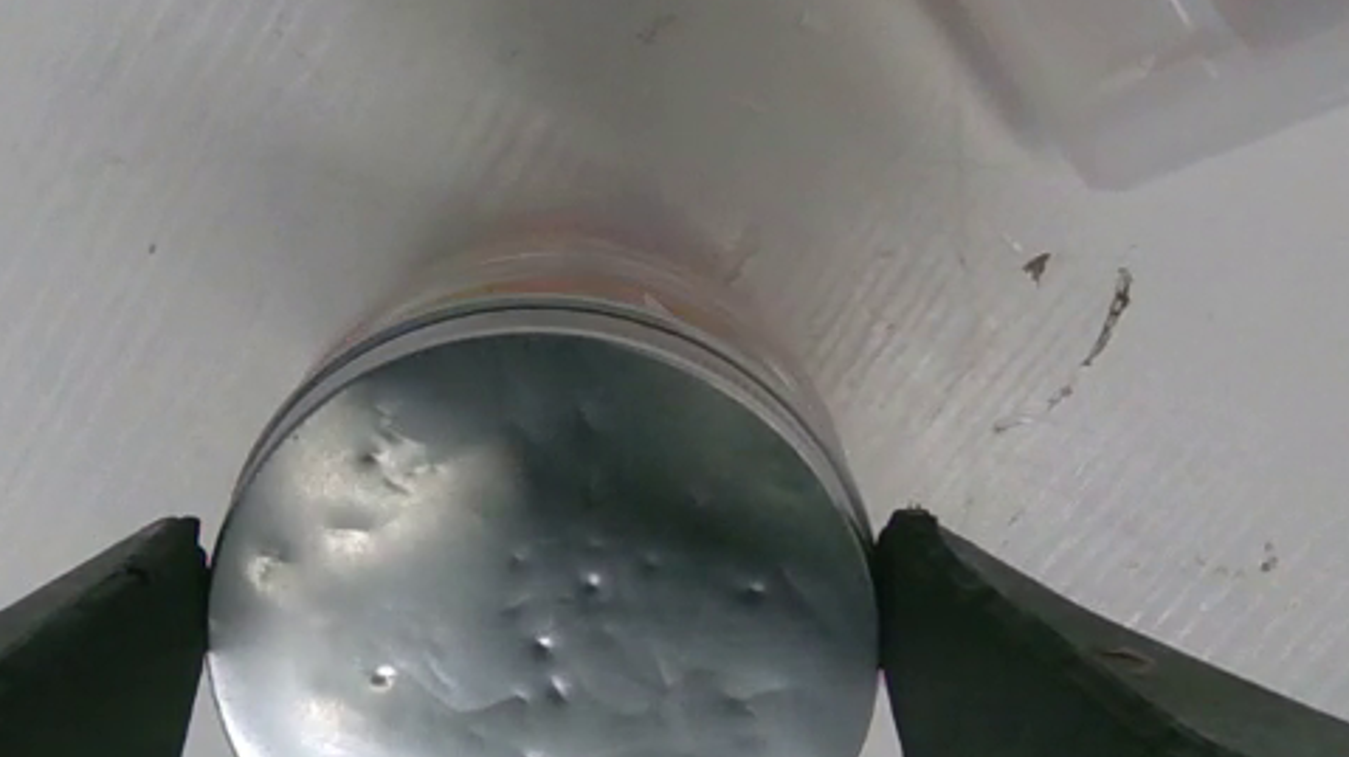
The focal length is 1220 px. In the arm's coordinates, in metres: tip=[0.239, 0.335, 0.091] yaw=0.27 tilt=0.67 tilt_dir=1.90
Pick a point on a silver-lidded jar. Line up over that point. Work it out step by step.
Silver-lidded jar: at (536, 693)
Where the gripper would land: (539, 538)
Gap right in the image ~ 0.000 m
Gap up in the image ~ -0.016 m
Image right, in the arm's axes = (cos(yaw), sin(yaw)) = (cos(0.27), sin(0.27)) = (0.964, 0.267)
Image up, in the arm's axes = (-sin(yaw), cos(yaw)) = (-0.267, 0.964)
Move = gap right * image right + gap up * image up = 0.000 * (0.964, 0.267) + (-0.016) * (-0.267, 0.964) = (0.004, -0.015) m
New position = tip + move = (0.239, 0.335) + (0.004, -0.015) = (0.243, 0.320) m
Distance to move = sqrt(0.004**2 + (-0.015)**2) = 0.016 m
Lined up before the move (within 0.02 m)? 0.016 < 0.02, so yes
